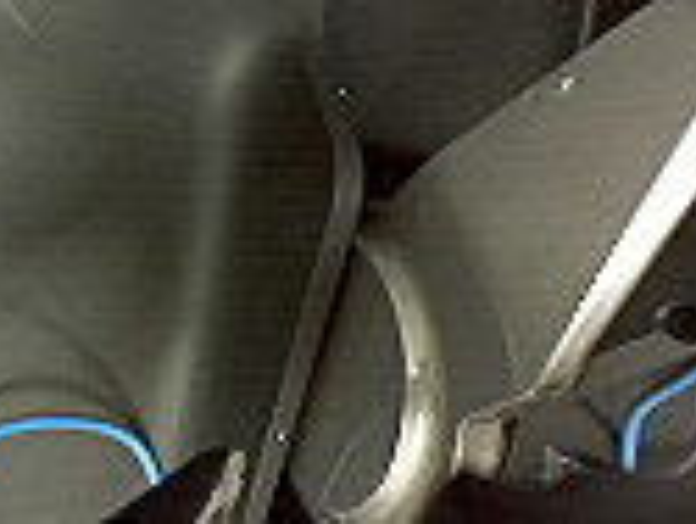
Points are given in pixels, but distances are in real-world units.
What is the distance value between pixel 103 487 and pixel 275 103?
0.163 m

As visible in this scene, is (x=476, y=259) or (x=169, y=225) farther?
(x=169, y=225)

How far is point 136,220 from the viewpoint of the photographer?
172 millimetres

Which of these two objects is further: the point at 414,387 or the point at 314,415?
the point at 314,415

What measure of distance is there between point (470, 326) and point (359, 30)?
0.504 ft

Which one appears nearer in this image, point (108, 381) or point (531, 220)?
point (531, 220)

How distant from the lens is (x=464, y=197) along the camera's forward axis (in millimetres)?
154

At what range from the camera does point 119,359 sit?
18.0 cm

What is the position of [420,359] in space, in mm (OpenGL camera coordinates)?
(21, -29, -152)

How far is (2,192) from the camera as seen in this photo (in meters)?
0.148

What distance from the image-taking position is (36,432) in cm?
16.7

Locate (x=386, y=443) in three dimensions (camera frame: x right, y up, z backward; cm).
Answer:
(1.2, -5.6, -15.6)

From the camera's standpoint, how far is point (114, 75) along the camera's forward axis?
0.517ft

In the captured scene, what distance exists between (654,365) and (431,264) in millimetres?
62

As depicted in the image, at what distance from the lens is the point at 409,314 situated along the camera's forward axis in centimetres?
15.6

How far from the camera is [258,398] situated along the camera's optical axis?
0.616 ft

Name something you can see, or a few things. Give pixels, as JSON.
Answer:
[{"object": "pale metal ring", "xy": [420, 404]}, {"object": "blue cable", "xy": [47, 426]}]

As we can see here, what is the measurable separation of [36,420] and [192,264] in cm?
7.4
